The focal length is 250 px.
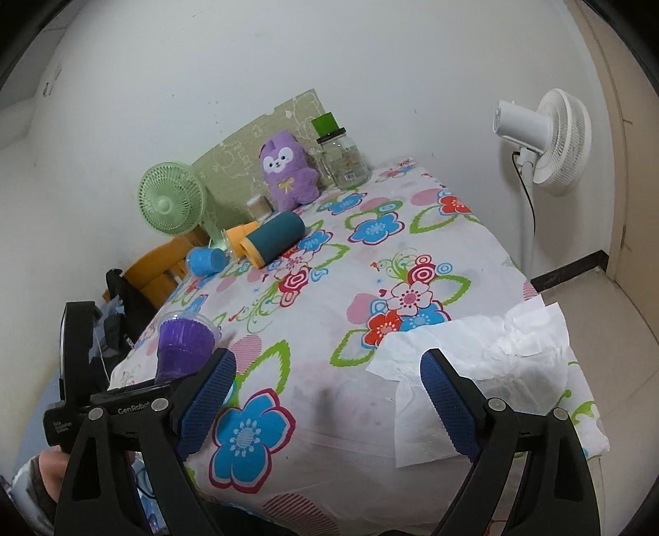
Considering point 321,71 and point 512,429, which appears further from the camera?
point 321,71

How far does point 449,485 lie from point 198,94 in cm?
93.7

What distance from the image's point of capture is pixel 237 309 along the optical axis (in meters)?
0.34

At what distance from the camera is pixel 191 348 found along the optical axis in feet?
0.77

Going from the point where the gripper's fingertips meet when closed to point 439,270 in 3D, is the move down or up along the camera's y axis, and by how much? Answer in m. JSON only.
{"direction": "up", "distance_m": 0.047}

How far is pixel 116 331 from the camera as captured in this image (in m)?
0.84

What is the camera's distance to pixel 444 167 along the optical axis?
62.3cm

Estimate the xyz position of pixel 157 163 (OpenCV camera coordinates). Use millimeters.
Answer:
(-610, -425, 680)

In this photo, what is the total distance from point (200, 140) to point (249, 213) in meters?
0.30

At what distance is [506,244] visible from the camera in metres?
0.72

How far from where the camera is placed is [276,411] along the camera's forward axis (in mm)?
176

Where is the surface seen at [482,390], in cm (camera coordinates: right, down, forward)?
(8.5, 6.0, 11.2)

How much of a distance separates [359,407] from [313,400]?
1.50 inches

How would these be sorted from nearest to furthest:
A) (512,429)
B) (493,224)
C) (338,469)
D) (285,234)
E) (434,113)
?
(512,429) < (338,469) < (285,234) < (434,113) < (493,224)

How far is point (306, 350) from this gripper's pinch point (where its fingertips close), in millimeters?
94

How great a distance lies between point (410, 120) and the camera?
22.18 inches

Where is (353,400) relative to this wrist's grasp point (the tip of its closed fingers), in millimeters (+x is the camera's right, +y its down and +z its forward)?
(16, 43, 27)

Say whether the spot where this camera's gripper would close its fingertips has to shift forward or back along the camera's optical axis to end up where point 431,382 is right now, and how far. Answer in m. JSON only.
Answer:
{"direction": "back", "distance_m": 0.030}

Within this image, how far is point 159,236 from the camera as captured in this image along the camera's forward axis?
854 mm

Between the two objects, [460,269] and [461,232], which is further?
[461,232]

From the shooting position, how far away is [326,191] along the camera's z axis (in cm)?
64.9

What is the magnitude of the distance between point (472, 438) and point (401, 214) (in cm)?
32.3

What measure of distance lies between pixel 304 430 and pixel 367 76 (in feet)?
2.45

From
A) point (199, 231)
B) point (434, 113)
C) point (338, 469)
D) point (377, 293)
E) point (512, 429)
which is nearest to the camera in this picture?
point (512, 429)

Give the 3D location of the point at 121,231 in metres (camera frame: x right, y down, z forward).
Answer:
(-0.946, -0.230, 0.858)

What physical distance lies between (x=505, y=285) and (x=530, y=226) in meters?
0.63

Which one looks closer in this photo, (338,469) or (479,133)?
(338,469)
